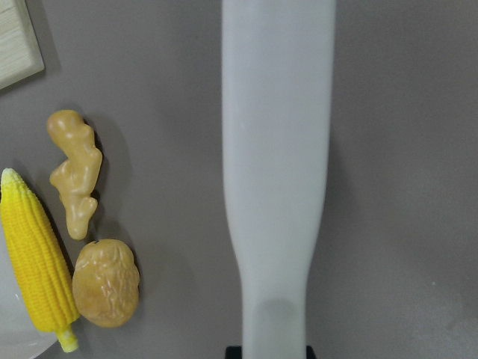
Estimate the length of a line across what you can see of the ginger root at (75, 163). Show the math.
Physical size ≈ 13.6 cm
Endpoints: (72, 111), (80, 239)
Apparent size = √((80 − 72)² + (239 − 111)²) = 128 px
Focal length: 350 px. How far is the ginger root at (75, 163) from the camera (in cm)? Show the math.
Distance from the camera = focal length × physical size ÷ apparent size = 350 × 13.6 ÷ 128 = 37.2 cm
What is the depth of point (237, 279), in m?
0.345
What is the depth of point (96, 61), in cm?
35.7
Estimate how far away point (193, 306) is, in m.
0.364
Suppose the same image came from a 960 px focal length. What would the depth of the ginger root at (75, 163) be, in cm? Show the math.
Distance from the camera = focal length × physical size ÷ apparent size = 960 × 13.6 ÷ 128 = 102.0 cm
